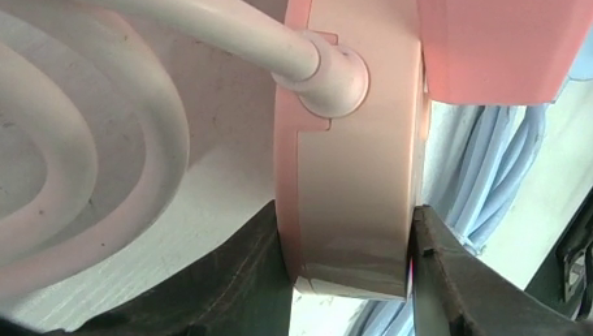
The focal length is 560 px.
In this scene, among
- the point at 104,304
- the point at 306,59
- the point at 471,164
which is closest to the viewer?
the point at 306,59

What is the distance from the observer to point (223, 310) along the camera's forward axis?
0.266ft

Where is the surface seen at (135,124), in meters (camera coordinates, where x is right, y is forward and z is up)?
(-0.041, 0.153, 0.012)

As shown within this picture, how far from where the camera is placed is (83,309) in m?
0.16

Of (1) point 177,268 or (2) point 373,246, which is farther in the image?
(1) point 177,268

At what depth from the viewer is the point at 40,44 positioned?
0.431 feet

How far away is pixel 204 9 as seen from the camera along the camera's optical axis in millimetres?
78

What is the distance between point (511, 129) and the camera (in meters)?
0.25

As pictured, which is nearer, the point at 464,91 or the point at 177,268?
the point at 464,91

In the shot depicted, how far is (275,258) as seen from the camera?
115 millimetres

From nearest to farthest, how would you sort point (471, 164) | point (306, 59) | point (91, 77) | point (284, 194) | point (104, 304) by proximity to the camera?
point (306, 59), point (284, 194), point (91, 77), point (104, 304), point (471, 164)

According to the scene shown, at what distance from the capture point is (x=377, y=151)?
113 millimetres

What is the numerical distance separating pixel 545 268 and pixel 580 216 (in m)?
0.06

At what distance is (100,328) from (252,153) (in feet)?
0.37

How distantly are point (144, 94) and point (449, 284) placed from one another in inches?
2.41

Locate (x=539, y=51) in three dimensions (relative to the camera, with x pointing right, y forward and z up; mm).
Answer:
(49, 109, 24)

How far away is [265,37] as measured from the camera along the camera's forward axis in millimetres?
87

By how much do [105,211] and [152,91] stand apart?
0.209 feet

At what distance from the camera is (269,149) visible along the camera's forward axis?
0.618ft

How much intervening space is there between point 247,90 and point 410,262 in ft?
0.25

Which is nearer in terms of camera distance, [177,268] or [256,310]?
[256,310]

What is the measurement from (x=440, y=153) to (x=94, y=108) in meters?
0.17

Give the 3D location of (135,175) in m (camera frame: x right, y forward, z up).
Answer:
(-0.042, 0.158, -0.002)
